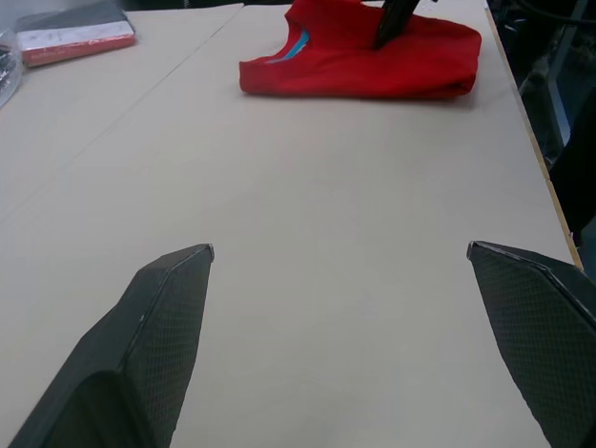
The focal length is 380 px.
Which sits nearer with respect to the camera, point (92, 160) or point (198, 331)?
point (198, 331)

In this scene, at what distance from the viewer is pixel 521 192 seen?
9.94 inches

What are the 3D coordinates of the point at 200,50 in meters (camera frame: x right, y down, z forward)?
(-0.144, -0.256, 0.552)

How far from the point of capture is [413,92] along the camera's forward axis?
35.2 cm

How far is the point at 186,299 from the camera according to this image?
7.9cm

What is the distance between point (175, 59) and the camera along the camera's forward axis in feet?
1.763

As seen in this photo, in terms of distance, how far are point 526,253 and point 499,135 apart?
0.858 feet

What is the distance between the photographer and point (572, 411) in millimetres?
62

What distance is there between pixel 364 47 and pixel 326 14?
0.186 feet

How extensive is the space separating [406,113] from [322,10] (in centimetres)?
17.5

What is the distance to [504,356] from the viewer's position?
0.268 feet

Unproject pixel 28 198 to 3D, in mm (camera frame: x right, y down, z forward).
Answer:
(-231, -22, 319)

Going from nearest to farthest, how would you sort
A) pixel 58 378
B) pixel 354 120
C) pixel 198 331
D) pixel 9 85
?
pixel 58 378, pixel 198 331, pixel 354 120, pixel 9 85

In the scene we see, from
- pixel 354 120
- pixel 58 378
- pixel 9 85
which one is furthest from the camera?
pixel 9 85

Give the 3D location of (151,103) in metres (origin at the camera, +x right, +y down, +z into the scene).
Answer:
(-0.168, -0.138, 0.429)

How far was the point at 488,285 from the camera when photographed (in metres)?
0.091

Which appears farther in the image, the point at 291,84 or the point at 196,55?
the point at 196,55

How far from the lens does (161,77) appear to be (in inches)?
19.24

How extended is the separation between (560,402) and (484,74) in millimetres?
394

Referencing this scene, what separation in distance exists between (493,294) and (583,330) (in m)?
0.028

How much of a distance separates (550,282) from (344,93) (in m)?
0.338

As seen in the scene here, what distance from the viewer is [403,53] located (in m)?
0.399

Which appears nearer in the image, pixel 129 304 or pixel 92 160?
pixel 129 304
